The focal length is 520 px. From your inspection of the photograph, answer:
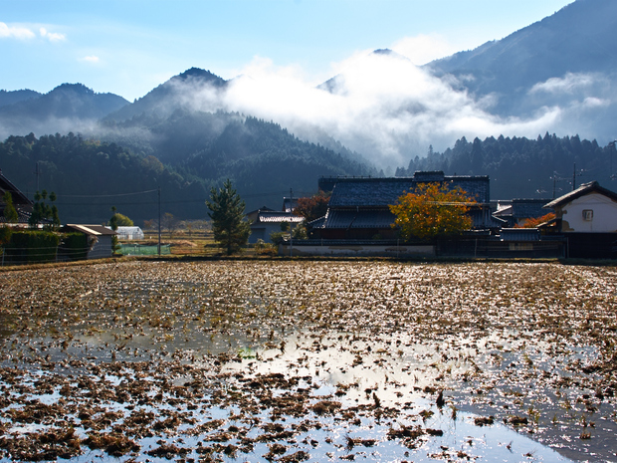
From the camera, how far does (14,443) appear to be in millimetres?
6000

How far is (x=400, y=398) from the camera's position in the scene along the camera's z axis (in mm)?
7678

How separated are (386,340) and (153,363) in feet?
16.2

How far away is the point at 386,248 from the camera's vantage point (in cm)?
4332

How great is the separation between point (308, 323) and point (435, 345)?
11.7 ft

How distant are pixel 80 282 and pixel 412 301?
14.8 metres

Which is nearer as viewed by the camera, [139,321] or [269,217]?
[139,321]

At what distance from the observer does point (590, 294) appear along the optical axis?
1887 cm

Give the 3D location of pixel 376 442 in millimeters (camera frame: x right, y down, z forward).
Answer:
(830, 2575, 6329)

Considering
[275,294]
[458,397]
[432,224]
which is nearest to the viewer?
[458,397]

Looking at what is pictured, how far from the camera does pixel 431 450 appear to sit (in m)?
6.15

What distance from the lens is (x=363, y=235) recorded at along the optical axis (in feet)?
165

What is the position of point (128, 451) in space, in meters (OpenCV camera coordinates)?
(-2.10, 2.57, 5.96)

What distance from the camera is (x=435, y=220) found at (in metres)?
43.3

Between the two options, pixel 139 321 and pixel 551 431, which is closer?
pixel 551 431

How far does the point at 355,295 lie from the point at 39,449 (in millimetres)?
13469

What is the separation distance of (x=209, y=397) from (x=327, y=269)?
23302 mm

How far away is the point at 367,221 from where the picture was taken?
51.3 meters

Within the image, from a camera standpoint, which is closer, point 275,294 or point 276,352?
point 276,352

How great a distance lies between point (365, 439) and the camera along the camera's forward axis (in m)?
6.38

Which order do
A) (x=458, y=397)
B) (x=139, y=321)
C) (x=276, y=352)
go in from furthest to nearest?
(x=139, y=321) > (x=276, y=352) > (x=458, y=397)

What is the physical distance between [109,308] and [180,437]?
10281 millimetres

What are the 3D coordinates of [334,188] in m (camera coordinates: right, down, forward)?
(2.89, -4.70, 56.93)
